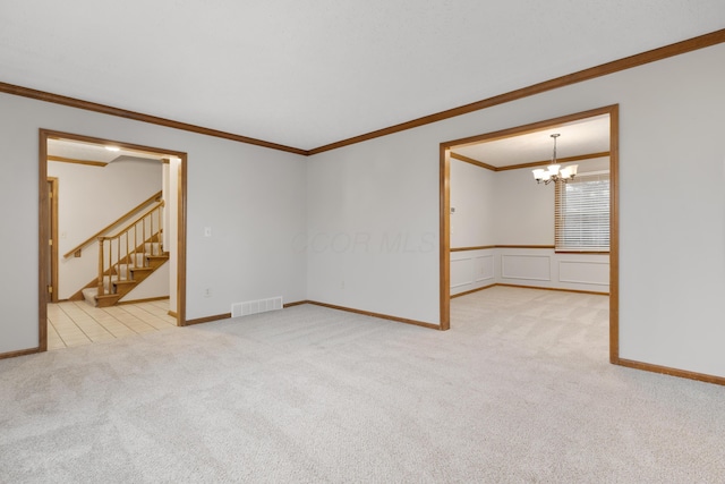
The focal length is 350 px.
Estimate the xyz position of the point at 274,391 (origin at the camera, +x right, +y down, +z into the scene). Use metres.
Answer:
(-0.64, 1.09, 2.56)

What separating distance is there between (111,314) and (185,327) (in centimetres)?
170

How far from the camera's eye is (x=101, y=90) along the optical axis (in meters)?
3.46

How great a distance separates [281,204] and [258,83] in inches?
97.5

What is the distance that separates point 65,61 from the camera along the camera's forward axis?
9.55ft

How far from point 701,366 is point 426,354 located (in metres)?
2.09

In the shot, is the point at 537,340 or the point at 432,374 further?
the point at 537,340

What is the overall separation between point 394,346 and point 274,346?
1.24 metres

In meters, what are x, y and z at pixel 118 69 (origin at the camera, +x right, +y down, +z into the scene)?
(-2.11, -1.49, 3.04)

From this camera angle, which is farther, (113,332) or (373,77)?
(113,332)

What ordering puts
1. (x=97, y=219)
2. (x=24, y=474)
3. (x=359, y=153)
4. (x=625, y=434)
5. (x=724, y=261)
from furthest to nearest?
(x=97, y=219), (x=359, y=153), (x=724, y=261), (x=625, y=434), (x=24, y=474)

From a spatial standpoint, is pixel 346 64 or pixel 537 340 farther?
pixel 537 340

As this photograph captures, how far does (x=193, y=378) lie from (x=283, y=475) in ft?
5.04

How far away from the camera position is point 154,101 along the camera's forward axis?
12.3 ft

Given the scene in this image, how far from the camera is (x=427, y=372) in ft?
9.61

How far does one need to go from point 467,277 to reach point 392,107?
3.96 m

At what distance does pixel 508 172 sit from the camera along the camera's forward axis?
7770 millimetres

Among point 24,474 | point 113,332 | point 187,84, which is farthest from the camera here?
point 113,332

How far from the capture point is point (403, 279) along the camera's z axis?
4.66 metres

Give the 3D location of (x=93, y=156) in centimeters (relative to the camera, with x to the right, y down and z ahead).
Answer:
(-496, -157, 649)

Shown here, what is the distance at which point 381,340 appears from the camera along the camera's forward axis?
3844mm

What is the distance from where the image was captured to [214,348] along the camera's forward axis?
3.58 meters

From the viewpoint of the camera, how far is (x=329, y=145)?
18.2 ft
